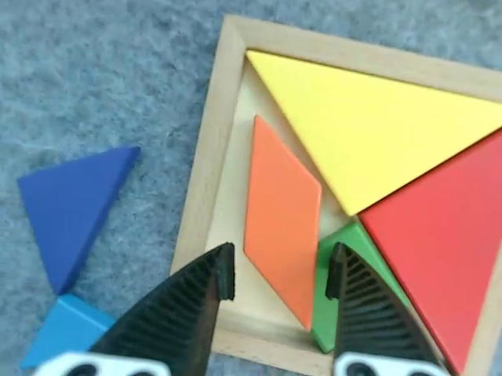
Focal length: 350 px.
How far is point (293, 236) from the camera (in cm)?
12.9
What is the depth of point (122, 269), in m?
0.14
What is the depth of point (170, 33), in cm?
13.3
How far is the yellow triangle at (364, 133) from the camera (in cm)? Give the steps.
Actual span ≈ 4.9 cm
Opposite edges: (347, 213), (377, 76)
Span in the image = √((377 - 347)² + (213 - 76)²) = 140 px
Distance from the camera = focal length × actual span / span in the image = 350 × 4.9 / 140 = 12.3 cm
